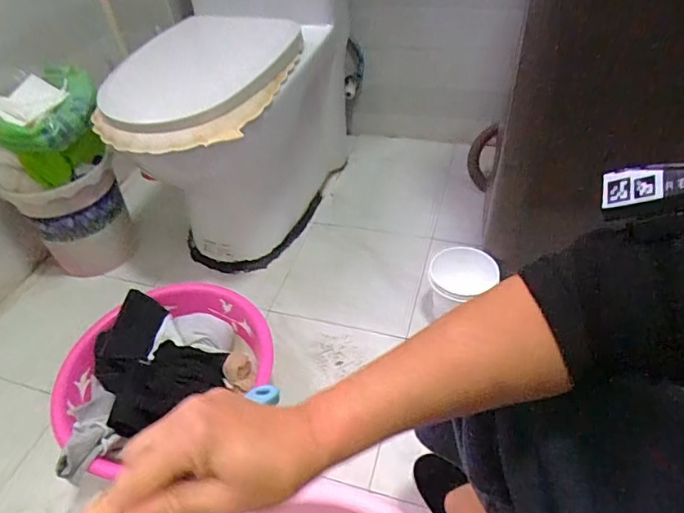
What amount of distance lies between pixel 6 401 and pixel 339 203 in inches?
33.24

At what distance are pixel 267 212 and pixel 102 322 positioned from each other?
431 millimetres

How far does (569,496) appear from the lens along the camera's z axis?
15.38 inches

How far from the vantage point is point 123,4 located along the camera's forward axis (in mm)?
1107

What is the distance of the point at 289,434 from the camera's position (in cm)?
30.7

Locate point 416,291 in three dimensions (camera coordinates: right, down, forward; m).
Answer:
(0.155, 0.074, 1.045)

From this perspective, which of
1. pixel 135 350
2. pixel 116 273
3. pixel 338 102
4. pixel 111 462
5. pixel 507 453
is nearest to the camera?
pixel 507 453

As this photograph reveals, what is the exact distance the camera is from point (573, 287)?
0.34m

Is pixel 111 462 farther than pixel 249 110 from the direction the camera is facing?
No

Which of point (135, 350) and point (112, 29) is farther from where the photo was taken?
point (112, 29)

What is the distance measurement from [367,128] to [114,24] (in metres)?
0.72

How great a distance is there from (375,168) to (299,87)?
0.42 metres

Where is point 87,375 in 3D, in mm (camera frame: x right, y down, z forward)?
(-443, 206, 840)

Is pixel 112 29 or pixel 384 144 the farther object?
pixel 384 144

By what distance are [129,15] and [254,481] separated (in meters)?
1.18

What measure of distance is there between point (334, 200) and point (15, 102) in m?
0.74

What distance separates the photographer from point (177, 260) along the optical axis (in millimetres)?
1154

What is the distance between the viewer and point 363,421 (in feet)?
1.02

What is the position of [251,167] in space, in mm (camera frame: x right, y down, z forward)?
(-191, -188, 1024)

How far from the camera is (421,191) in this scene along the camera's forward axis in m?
1.37

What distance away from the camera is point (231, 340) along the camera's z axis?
91.1 cm

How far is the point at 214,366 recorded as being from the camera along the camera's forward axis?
2.659 feet

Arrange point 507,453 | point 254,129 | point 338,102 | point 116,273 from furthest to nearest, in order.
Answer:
1. point 338,102
2. point 116,273
3. point 254,129
4. point 507,453
